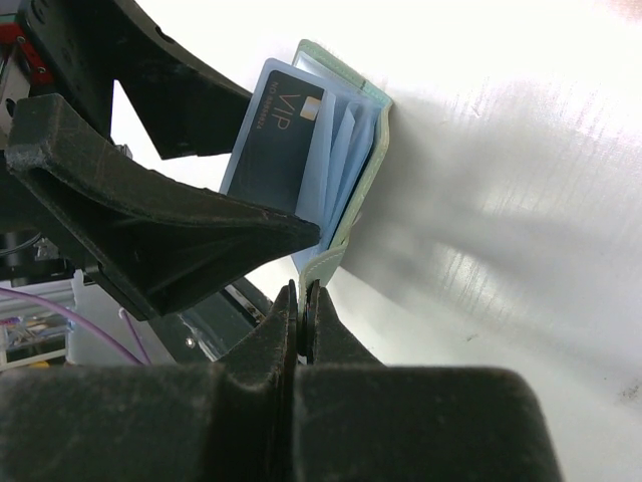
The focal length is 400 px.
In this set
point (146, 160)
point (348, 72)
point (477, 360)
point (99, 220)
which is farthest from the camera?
point (146, 160)

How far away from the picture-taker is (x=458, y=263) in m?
0.189

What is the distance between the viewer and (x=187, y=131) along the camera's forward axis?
202 millimetres

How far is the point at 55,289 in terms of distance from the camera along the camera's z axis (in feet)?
2.422

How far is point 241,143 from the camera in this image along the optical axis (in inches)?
7.82

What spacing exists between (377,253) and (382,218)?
0.020 m

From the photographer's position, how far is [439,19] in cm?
18.1

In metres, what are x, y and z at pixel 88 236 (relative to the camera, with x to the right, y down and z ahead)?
(-0.069, -0.002, 0.114)

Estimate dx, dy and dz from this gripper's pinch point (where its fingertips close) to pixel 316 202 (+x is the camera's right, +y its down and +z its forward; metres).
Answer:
(0.003, -0.040, 0.045)

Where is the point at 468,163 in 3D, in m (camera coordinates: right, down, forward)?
(0.067, -0.037, 0.180)

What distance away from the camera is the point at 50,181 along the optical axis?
99 millimetres

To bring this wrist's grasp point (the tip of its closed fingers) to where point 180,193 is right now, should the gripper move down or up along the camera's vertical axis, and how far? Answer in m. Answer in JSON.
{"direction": "up", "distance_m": 0.036}

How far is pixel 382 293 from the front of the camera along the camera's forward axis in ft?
0.734

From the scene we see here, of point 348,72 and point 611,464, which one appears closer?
point 611,464

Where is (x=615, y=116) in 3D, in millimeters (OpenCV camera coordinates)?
(105, -45, 140)

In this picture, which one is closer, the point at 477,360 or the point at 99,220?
the point at 99,220

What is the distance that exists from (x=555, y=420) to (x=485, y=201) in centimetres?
9.8

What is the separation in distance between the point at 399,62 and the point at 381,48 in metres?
0.015

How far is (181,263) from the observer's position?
0.157 meters

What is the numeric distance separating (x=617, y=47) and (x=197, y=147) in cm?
18.8

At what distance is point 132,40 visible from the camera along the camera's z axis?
0.160 m

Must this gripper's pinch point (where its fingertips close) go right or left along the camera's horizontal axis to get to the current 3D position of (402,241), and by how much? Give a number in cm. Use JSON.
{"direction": "right", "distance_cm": 4.8}

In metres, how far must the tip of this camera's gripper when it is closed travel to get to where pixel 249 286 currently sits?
0.197

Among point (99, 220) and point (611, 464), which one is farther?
point (611, 464)

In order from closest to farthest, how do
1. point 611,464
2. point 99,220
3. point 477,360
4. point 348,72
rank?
1. point 99,220
2. point 611,464
3. point 477,360
4. point 348,72

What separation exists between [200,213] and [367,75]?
131mm
